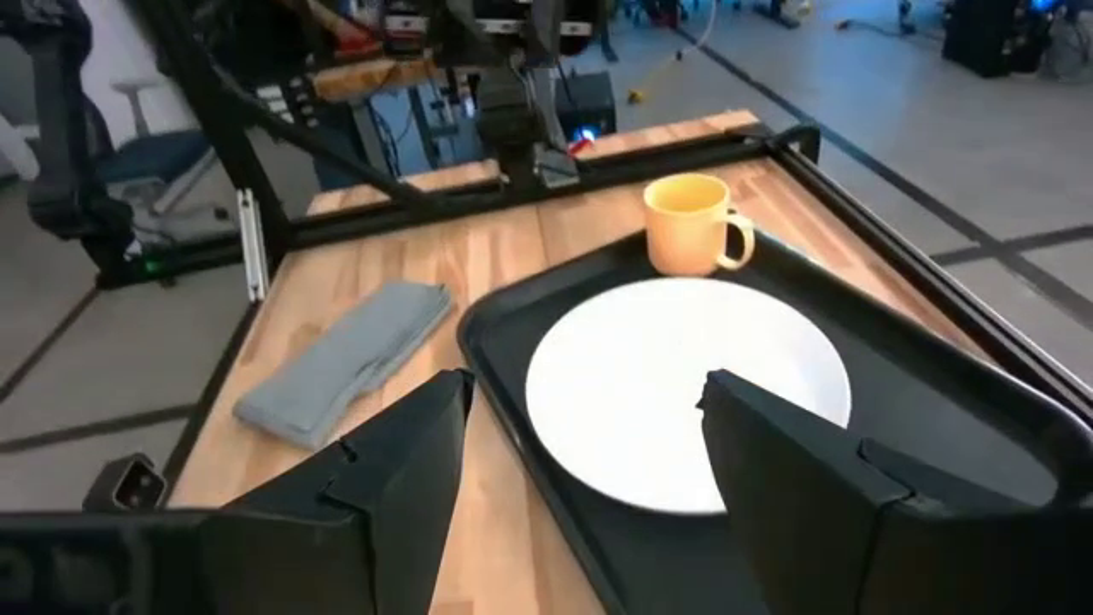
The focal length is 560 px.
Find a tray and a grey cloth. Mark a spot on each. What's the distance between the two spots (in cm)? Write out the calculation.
Tray: at (666, 566), depth ~ 36.7 cm
Grey cloth: at (344, 368), depth ~ 56.9 cm
Difference across the image ~ 30.6 cm
Depth difference = 56.9 - 36.7 = 20.2 cm
Straight-line distance = sqrt(difference across the image**2 + depth difference**2) = sqrt(30.6**2 + 20.2**2) = 36.7 cm
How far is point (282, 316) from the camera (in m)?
0.687
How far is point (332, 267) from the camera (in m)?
0.759
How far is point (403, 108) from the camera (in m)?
2.494
